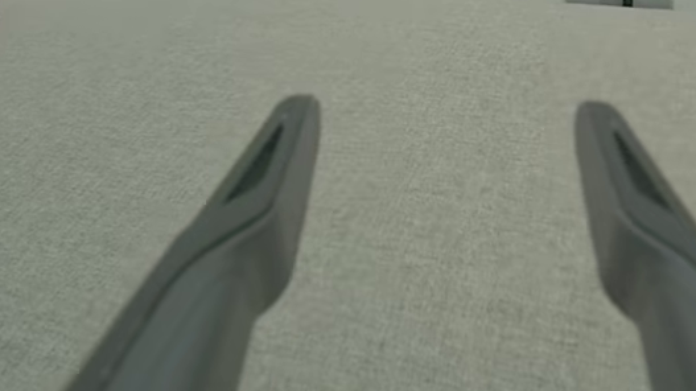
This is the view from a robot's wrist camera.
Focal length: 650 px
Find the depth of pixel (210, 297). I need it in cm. ~7.7 centimeters
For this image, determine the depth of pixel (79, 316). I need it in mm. ~260 millimeters
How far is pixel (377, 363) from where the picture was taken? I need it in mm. ~216 millimeters
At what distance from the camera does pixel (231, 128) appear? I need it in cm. ~32.8 centimeters
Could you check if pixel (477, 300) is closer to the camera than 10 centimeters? no
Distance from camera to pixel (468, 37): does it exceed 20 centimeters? yes
